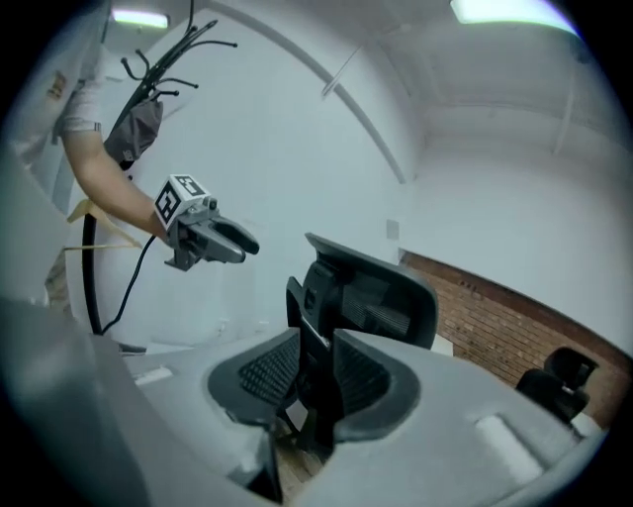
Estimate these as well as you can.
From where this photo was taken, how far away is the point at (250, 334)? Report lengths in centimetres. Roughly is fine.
About 104 cm from the camera.

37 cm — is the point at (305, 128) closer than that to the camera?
No

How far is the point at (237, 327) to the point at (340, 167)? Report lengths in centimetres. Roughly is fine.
Somewhere around 144 cm.

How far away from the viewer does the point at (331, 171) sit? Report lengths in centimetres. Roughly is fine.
105 cm.

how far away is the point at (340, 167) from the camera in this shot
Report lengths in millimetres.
Looks like 1080 mm.

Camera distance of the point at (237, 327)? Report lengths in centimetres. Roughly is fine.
96 cm or so.

